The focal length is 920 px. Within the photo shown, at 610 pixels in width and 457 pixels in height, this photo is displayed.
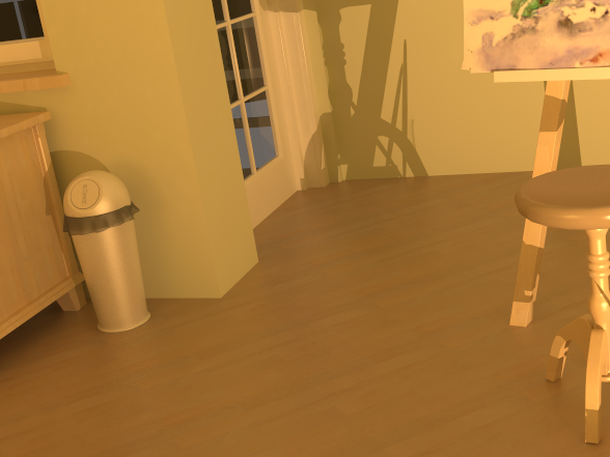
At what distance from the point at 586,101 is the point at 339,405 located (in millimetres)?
2163

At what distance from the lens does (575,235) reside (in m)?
3.29

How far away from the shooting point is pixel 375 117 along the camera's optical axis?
14.1 feet

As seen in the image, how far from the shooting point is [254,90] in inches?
159

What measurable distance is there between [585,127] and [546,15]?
1.68m

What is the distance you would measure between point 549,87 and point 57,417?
1.64 m

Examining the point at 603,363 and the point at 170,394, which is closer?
the point at 603,363

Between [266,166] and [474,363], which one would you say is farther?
[266,166]

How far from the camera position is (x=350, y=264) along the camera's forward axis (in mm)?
3364

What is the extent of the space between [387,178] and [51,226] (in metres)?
1.72

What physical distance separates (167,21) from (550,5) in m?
1.22

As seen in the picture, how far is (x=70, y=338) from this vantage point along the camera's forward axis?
3117 millimetres

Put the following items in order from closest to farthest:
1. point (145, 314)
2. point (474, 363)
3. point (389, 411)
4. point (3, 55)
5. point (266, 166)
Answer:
1. point (389, 411)
2. point (474, 363)
3. point (145, 314)
4. point (3, 55)
5. point (266, 166)

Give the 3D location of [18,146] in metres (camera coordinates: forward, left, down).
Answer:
(3.10, 0.96, -0.27)

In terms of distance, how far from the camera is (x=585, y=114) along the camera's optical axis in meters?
3.97

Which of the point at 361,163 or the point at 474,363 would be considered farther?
the point at 361,163

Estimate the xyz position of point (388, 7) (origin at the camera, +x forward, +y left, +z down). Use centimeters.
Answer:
(410, -38, -99)

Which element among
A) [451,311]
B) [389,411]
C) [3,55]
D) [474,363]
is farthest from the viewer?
[3,55]

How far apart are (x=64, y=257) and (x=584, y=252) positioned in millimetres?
1822

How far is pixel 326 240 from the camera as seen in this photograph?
366 cm

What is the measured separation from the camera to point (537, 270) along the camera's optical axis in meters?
2.64

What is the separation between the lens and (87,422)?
99.9 inches

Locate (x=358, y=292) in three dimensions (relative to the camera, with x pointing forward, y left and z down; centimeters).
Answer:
(310, -18, 22)
